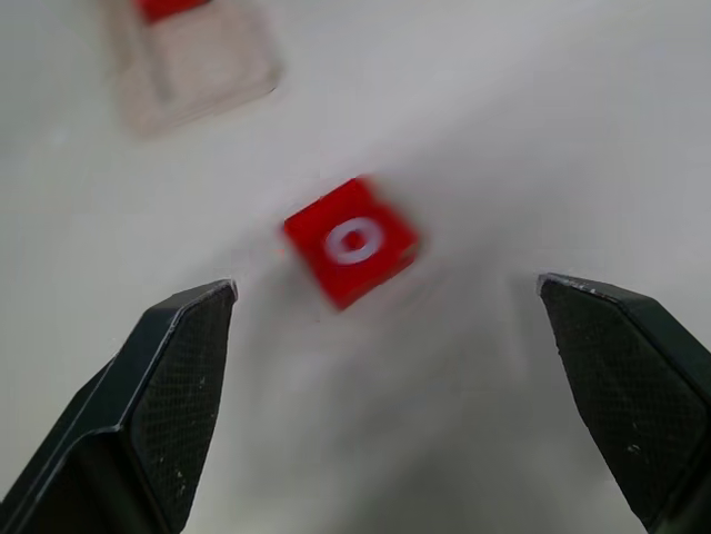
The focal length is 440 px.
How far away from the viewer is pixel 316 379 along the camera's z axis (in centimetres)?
11.6

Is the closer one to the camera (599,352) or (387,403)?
(599,352)

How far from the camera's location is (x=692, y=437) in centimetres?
5.8

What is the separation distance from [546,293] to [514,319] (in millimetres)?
18

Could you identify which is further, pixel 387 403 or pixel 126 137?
pixel 126 137

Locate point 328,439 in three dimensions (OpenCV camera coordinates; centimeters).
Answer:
(-0.5, 4.3, 10.8)

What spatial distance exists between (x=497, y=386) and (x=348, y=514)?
1.82 inches

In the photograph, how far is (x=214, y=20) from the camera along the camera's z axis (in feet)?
0.592

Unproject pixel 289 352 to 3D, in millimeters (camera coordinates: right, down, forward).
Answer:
(-17, 23, 120)

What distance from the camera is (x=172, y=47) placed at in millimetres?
177

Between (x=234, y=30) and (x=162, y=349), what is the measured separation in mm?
156

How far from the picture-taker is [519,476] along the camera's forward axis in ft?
0.303

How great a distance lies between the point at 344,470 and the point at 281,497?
0.052 feet

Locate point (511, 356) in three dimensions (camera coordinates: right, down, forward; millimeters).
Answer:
(41, 23, 110)

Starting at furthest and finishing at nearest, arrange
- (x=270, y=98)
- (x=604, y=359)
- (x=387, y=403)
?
(x=270, y=98), (x=387, y=403), (x=604, y=359)

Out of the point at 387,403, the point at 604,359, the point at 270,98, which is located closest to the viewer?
the point at 604,359

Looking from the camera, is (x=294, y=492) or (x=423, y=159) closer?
(x=294, y=492)

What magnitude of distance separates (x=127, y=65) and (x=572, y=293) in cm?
18.5

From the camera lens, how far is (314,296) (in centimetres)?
12.6

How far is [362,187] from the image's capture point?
5.32 inches

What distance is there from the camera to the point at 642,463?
6.8cm

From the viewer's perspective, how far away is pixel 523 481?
9.1 centimetres
